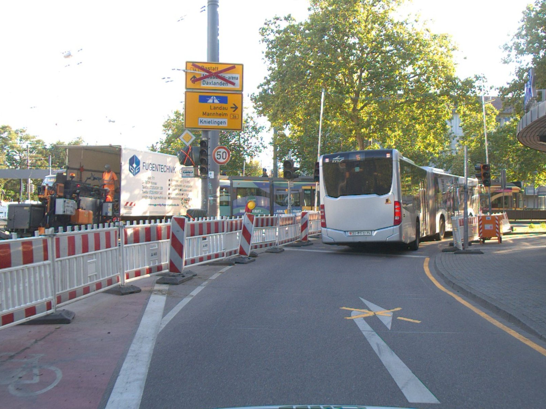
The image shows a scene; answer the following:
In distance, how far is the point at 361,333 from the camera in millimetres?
6642

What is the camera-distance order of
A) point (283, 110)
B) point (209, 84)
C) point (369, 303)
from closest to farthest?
point (369, 303)
point (209, 84)
point (283, 110)

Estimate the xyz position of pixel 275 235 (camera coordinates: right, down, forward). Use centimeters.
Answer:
(9, 91, 1728)

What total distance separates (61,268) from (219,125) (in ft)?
37.8

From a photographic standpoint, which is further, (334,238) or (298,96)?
(298,96)

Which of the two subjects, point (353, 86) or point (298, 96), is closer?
point (298, 96)

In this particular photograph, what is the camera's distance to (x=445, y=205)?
24.8 metres

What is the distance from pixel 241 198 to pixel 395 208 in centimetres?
2440

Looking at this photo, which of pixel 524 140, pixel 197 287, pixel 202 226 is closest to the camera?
pixel 197 287

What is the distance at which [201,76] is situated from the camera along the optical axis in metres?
18.0

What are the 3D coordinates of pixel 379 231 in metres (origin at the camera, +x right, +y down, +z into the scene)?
(3.09, 0.74, 15.80)

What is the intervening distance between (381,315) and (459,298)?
2304 millimetres

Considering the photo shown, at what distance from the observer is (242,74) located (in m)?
18.2

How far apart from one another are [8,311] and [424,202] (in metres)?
17.4

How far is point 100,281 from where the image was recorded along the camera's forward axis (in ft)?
27.2

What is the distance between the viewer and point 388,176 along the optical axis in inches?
625

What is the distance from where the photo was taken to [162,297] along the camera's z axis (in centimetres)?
864

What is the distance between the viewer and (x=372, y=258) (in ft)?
52.0

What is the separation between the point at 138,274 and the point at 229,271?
9.33ft

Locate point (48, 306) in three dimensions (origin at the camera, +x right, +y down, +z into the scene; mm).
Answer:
(-2696, 1177, 6745)

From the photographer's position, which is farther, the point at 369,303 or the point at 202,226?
the point at 202,226

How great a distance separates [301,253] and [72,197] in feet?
22.4

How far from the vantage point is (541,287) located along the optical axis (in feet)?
31.2
